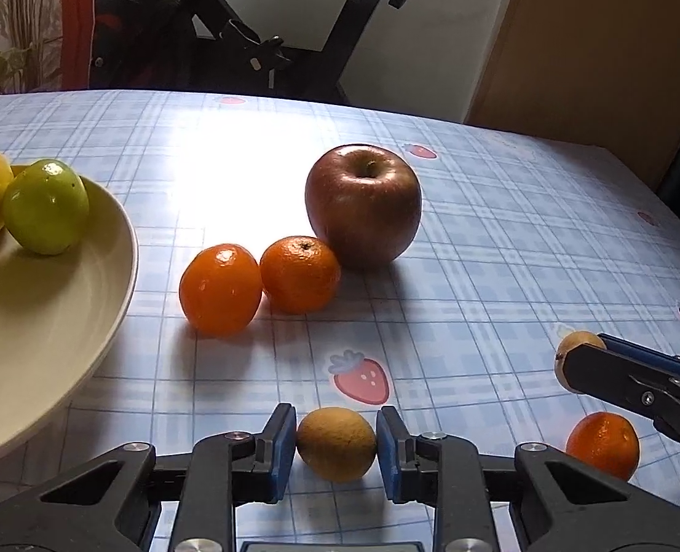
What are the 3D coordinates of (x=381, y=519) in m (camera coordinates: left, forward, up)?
(-0.015, 0.149, -0.088)

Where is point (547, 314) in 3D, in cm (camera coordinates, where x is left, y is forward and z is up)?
(-12.6, 25.8, -2.2)

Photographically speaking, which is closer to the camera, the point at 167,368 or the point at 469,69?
the point at 167,368

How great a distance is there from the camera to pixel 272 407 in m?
0.176

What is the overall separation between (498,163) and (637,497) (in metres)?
0.392

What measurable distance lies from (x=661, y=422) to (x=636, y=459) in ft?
0.159

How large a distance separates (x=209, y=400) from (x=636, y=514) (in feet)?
0.505

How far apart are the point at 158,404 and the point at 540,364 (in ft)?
0.617

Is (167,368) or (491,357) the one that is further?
(491,357)

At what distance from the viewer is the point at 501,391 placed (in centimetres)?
20.7

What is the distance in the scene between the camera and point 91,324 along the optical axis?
17.5 centimetres

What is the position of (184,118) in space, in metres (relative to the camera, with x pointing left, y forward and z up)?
(0.128, 0.353, 0.133)

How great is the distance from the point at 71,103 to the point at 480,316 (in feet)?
1.271

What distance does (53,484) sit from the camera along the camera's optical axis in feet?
0.232

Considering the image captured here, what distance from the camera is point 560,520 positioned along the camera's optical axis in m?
0.062

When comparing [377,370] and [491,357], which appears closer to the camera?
[377,370]

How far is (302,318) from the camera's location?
0.706 ft

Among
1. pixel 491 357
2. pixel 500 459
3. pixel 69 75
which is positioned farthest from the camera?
pixel 69 75

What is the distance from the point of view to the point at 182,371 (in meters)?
0.179

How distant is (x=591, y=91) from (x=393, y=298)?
20.49 inches

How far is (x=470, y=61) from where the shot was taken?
111.1 cm

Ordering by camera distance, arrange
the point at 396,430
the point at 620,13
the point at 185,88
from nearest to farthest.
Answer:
the point at 396,430
the point at 620,13
the point at 185,88

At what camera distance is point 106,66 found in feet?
3.255
